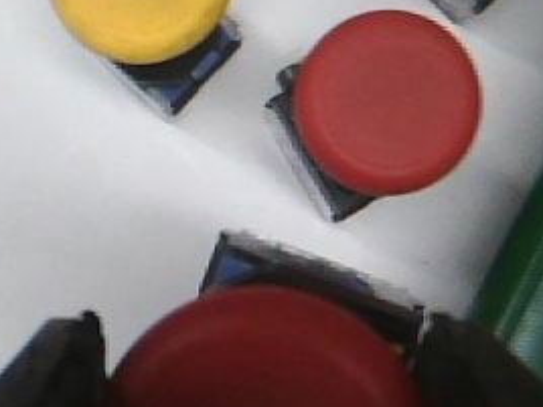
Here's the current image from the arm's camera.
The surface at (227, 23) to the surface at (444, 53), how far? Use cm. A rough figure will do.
7
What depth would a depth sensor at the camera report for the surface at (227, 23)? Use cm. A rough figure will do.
25
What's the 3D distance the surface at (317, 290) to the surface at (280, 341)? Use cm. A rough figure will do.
3
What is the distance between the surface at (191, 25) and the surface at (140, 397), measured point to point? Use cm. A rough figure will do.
10
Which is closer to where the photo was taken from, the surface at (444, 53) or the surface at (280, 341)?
surface at (280, 341)
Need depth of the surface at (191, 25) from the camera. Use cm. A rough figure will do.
20
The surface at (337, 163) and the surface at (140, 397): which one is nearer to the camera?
surface at (140, 397)
